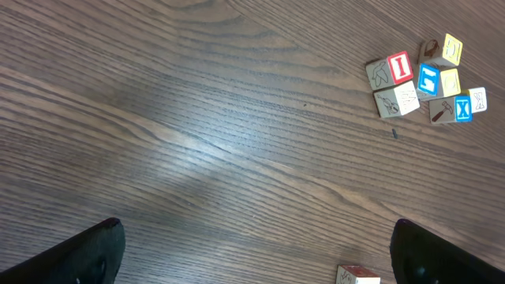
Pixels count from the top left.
how much to nudge the hand left or right for the pale block at (440,50)
Measure in cm.
=> right: 21.6 centimeters
How far is the dog block at (388,71) from me, looking through this camera in cm?
=> 26.6 centimeters
In camera terms, does the TCP go up or down to point at the dog block at (388,71)?
=> up
How far must I push the gripper forward so the fingertips line up with the pale block at (440,50) in cm?
=> 23.9 centimeters
State whether the dog block at (388,71) appears left or right of the gripper.
=> right
